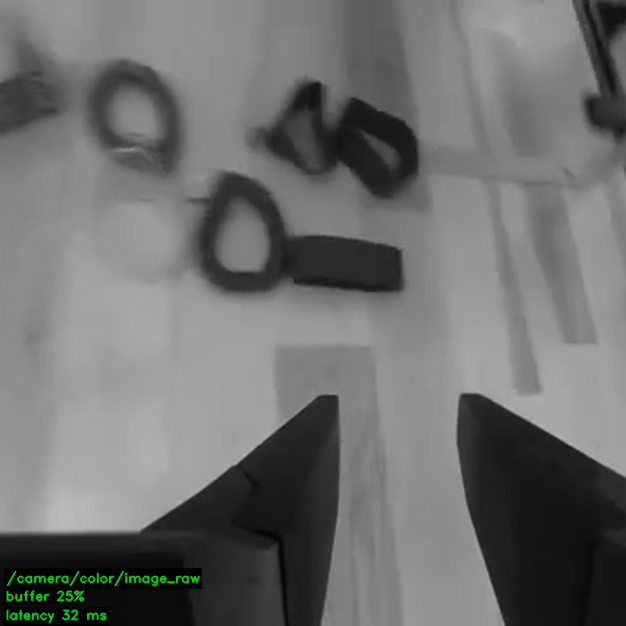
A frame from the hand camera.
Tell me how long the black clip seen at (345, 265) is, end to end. About 2.1 inches.
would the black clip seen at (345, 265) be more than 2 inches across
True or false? False.
